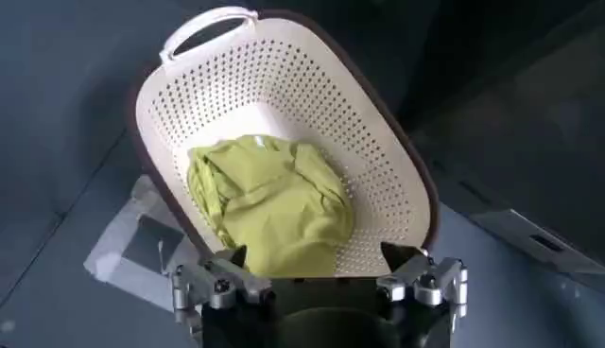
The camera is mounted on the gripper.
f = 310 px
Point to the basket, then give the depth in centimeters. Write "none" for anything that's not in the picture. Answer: column 284, row 86, 53cm
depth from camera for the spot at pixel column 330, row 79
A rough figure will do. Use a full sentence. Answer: The distance from the camera to the spot at pixel column 330, row 79 comes out to 47cm.
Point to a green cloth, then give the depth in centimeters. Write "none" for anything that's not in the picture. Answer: column 270, row 204, 53cm
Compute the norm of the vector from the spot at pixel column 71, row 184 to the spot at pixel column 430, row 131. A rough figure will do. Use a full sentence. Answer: From the spot at pixel column 71, row 184 to the spot at pixel column 430, row 131 it is 62cm.
